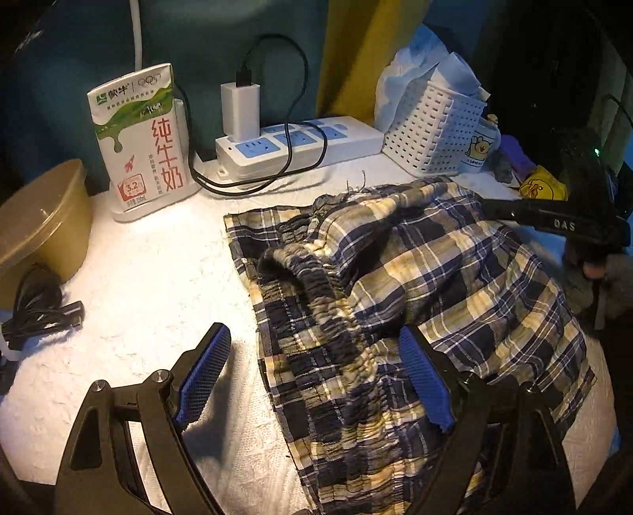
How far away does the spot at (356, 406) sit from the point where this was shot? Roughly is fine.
Approximately 9 cm

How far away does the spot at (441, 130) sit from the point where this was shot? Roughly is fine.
Approximately 20 cm

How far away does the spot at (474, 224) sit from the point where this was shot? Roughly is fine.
Approximately 14 cm

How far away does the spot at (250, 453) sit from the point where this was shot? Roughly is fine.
Approximately 9 cm

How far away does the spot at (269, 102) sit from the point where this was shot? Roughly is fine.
Approximately 21 cm

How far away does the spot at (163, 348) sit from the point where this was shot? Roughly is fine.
Approximately 11 cm

